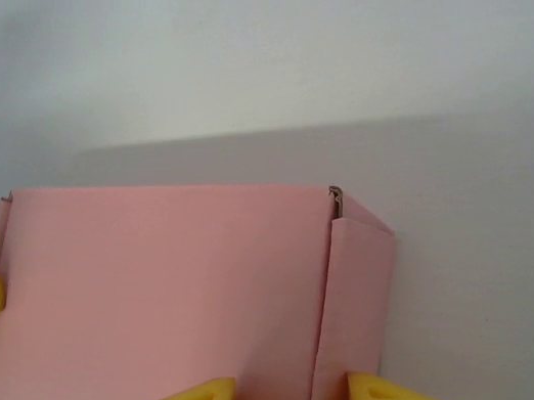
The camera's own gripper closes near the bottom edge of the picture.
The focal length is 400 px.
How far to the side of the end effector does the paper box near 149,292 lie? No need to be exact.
4 cm to the left
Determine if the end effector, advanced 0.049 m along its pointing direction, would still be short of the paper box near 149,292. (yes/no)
no
